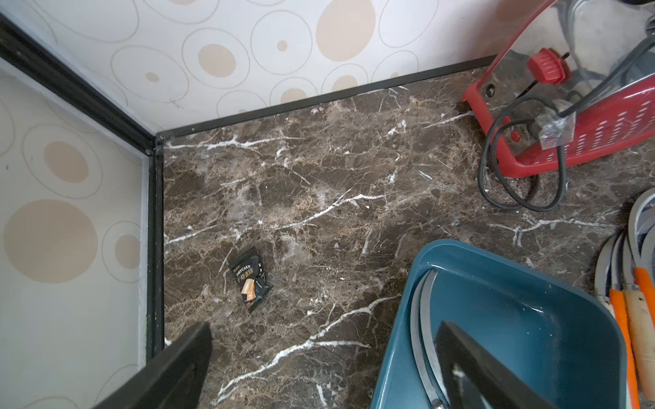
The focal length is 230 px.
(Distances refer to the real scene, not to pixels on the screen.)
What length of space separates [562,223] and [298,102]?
51.3cm

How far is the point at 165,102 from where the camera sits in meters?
0.430

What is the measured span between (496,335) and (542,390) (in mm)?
76

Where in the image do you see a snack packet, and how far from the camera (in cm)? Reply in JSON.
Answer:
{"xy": [249, 279], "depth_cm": 35.0}

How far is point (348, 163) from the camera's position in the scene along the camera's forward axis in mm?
424

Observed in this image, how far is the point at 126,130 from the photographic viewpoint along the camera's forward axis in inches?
16.72

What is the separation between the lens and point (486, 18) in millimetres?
434

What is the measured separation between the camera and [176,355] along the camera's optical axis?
0.241ft

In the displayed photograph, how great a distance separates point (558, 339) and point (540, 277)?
4.52 inches

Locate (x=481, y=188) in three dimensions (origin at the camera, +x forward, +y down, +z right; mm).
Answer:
(363, -23, 249)

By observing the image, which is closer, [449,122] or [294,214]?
[294,214]

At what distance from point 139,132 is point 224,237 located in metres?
0.277

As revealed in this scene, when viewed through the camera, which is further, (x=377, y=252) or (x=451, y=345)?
(x=377, y=252)

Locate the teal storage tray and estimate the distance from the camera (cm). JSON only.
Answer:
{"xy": [514, 308], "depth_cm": 33.7}

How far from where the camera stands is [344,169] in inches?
16.58

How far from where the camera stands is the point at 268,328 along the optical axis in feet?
1.143

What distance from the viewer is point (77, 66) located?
0.341 metres

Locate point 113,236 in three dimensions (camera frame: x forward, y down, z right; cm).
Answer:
(38.5, 5.2, -35.6)
